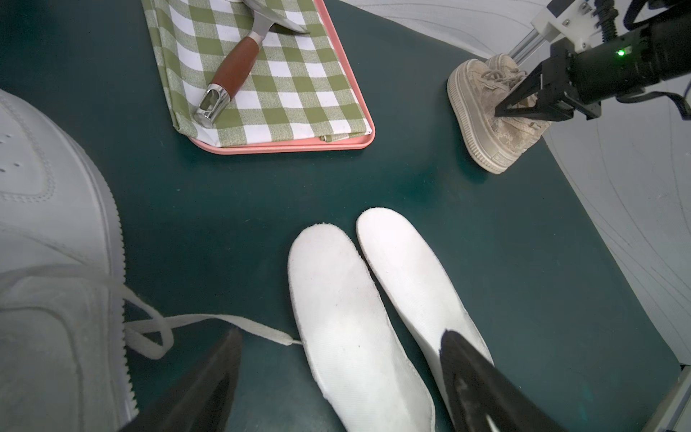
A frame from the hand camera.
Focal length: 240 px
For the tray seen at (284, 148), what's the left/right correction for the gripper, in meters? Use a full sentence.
With respect to the gripper tips, the lateral displacement of the tray seen at (284, 148) is 0.061 m to the left.

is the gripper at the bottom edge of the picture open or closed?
open

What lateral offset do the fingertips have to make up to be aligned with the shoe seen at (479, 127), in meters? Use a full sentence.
To line the gripper up with the shoe seen at (479, 127), it needs to move 0.223 m to the right.

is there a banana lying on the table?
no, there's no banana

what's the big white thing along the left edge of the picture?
shoe

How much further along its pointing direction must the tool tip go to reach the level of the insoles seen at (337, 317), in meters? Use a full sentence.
The gripper's remaining advance to be level with the insoles seen at (337, 317) is 0.077 m.

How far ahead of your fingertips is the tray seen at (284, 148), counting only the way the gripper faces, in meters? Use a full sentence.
Ignoring sideways offset, the tray seen at (284, 148) is ahead of the fingertips along the tool axis by 0.187 m.

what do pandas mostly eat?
pandas mostly eat bamboo.

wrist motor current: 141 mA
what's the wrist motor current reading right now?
the wrist motor current is 141 mA.

